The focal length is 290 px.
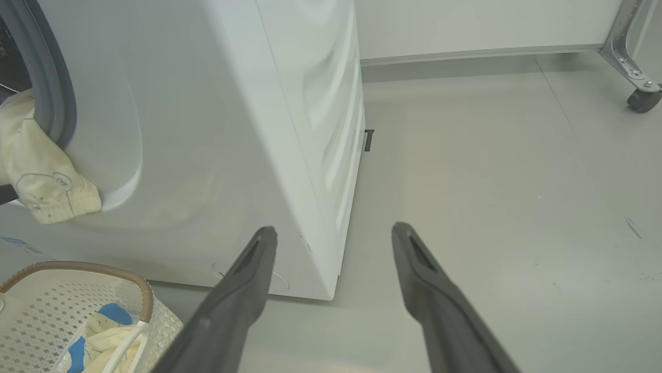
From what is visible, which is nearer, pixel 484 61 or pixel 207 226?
pixel 207 226

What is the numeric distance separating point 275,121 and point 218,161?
55 mm

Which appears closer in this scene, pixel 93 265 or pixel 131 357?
pixel 131 357

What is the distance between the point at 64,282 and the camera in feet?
1.43

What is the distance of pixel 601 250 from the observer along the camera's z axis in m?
0.42

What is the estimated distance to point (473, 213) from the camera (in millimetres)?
505

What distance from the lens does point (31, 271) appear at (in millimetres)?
412

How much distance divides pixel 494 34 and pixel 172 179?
74.0 centimetres

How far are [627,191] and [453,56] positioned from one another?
457 millimetres

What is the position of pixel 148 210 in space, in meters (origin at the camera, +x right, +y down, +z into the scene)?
(-0.194, 0.025, 0.306)

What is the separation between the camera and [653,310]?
0.36 metres

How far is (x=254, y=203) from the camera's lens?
26.3 centimetres

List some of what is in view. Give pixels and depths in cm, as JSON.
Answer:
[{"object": "basket", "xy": [46, 315], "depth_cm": 44.5}, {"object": "caster", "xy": [638, 96], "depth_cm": 57.8}, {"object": "washing machine", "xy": [193, 131], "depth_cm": 21.0}]

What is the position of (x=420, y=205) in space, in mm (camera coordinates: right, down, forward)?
(169, 36, 533)

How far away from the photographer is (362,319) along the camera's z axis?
414 millimetres

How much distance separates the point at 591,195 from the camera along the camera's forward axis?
1.599 feet

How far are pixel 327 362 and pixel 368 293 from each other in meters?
0.11

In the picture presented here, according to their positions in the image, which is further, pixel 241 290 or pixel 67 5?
pixel 67 5
